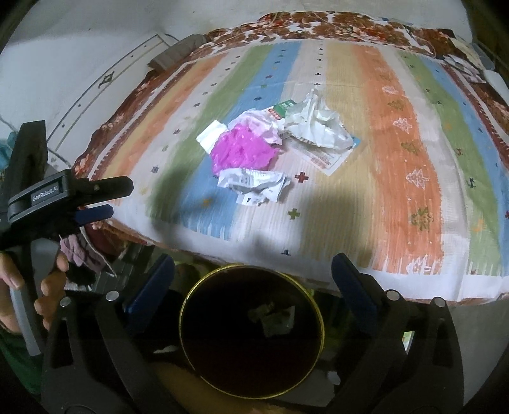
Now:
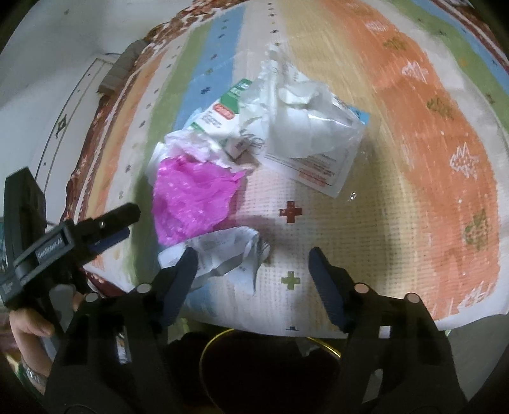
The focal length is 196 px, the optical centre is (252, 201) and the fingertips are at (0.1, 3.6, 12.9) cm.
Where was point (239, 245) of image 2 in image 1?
[273, 178]
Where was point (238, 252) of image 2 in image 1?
[271, 180]
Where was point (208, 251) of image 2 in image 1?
[254, 175]
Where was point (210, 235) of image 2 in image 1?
[256, 169]
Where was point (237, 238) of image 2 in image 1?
[271, 175]
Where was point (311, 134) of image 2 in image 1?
[323, 140]
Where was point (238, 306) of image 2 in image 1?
[251, 228]
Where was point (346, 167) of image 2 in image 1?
[339, 162]
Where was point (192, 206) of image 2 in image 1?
[250, 152]
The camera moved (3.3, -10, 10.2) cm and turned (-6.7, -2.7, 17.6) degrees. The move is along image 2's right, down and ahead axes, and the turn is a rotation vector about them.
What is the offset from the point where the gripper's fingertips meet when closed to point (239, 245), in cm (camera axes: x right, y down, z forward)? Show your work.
Same point in image 1: (273, 178)
Lens distortion: small
Without the rotation = (273, 178) rotated by (6.7, 2.7, -17.6) degrees = (271, 148)
Parallax in y = 148 - 245 = -97 px
Pixels from centre = 148 - 201 = -53 px
Depth = (focal length * move down - pixels from centre * move ahead) / parallax = (196 * (-10) - (-53) * 10.2) / (-97) = (-1960 - (-540.6)) / (-97) = -1419.4 / (-97) = 14.6 cm
Right of the camera = (x - centre x) * depth / focal length = (239 - 252) * 14.6 / 196 = -1.0 cm
Down from the camera = (y - centre y) * depth / focal length = (245 - 201) * 14.6 / 196 = 3.3 cm
Offset = (right, down, depth) - fingertips = (-1.0, 3.3, 14.6) - (0.1, 3.6, 12.9) = (-1.1, -0.3, 1.7) cm
Between the fingers? no
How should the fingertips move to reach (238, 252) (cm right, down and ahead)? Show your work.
Same point in image 1: (271, 180)
Lens distortion: small
Without the rotation = (271, 180) rotated by (6.7, 2.7, -17.6) degrees = (270, 150)
Parallax in y = 150 - 252 = -102 px
Pixels from centre = 150 - 201 = -51 px
Depth = (focal length * move down - pixels from centre * move ahead) / parallax = (196 * (-10) - (-51) * 10.2) / (-102) = (-1960 - (-520.2)) / (-102) = -1439.8 / (-102) = 14.1 cm
Right of the camera = (x - centre x) * depth / focal length = (238 - 252) * 14.1 / 196 = -1.0 cm
Down from the camera = (y - centre y) * depth / focal length = (252 - 201) * 14.1 / 196 = 3.7 cm
Offset = (right, down, depth) - fingertips = (-1.0, 3.7, 14.1) - (0.1, 3.6, 12.9) = (-1.1, 0.1, 1.2) cm
Between the fingers? maybe
